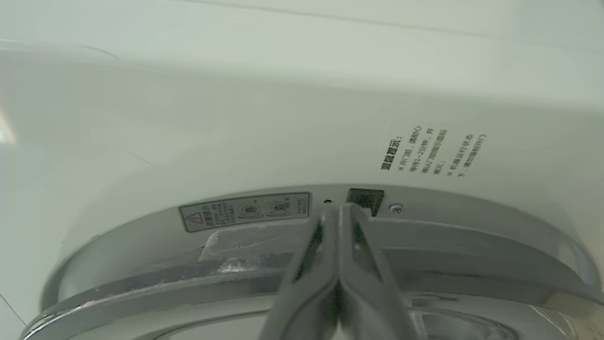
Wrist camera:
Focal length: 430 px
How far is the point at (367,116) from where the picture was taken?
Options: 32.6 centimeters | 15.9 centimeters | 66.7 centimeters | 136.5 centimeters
15.9 centimeters
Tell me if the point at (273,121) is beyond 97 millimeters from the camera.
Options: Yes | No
Yes
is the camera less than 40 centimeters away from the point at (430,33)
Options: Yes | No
Yes
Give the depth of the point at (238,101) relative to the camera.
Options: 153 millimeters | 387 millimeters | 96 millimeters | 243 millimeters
153 millimeters
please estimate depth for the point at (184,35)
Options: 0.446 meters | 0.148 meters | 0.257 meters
0.148 meters
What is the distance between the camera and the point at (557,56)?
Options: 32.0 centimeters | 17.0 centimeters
17.0 centimeters
